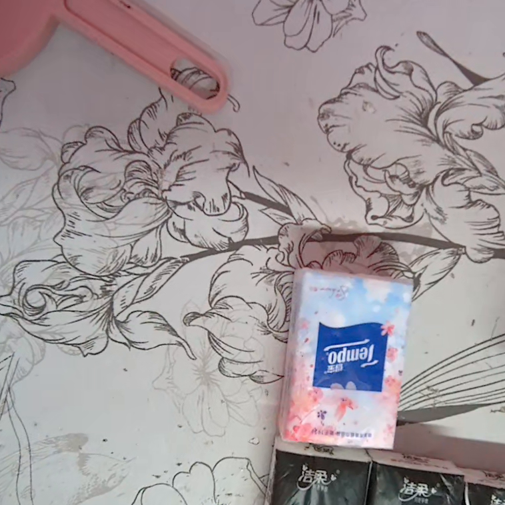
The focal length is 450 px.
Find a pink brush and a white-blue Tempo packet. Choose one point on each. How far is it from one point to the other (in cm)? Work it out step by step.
Pink brush: at (16, 5), depth ~ 19.5 cm
White-blue Tempo packet: at (344, 364), depth ~ 20.3 cm
Difference in the image plane ~ 20.5 cm
Depth difference = 20.3 - 19.5 = 0.8 cm
Total distance = sqrt(difference in the image plane**2 + depth difference**2) = sqrt(20.5**2 + 0.8**2) = 20.5 cm
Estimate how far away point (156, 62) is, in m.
0.207
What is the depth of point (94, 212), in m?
0.212
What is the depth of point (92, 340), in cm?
21.6
